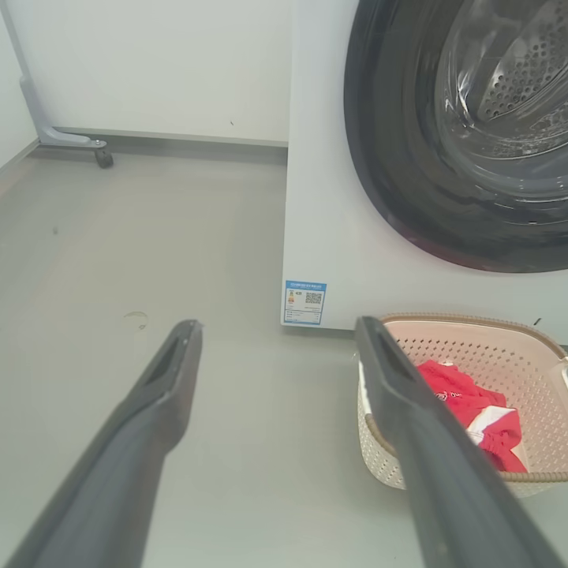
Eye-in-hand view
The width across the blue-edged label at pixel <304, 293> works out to 2.6 inches.
